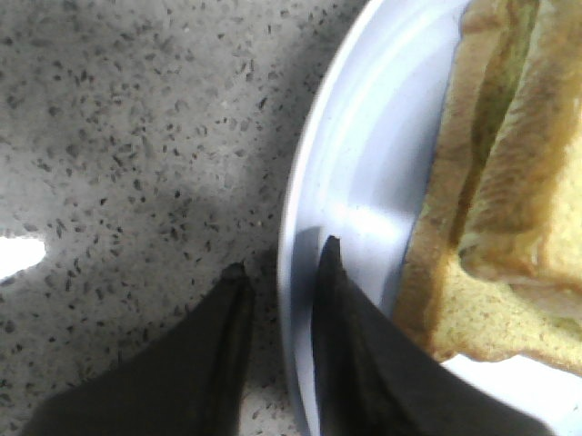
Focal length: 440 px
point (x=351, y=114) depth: 137 millimetres
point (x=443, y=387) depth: 66 millimetres
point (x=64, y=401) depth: 61 millimetres
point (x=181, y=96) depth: 127 millimetres
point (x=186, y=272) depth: 130 millimetres
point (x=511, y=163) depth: 102 millimetres
